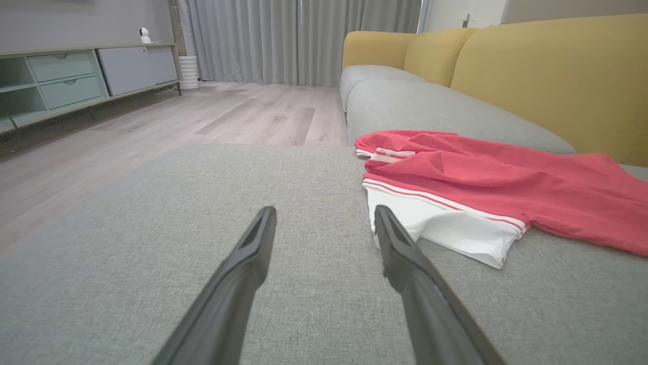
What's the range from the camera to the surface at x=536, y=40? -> 0.848 m
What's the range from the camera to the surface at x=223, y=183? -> 0.311 m
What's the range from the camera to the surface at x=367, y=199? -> 0.278 m
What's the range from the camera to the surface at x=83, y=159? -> 1.194 m
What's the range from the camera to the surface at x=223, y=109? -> 2.097 m
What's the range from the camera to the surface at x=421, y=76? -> 1.920 m
